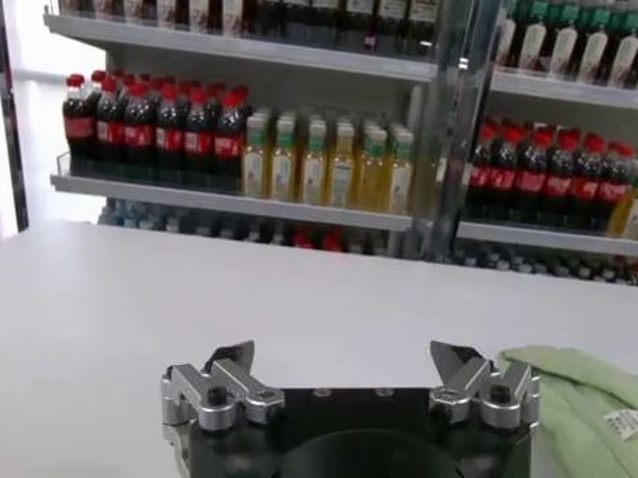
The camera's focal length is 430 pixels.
estimated depth of point 231,205	1048 millimeters
camera-to-point 122,217 distance	1255 millimeters
point 307,165 observed depth	1043 millimeters
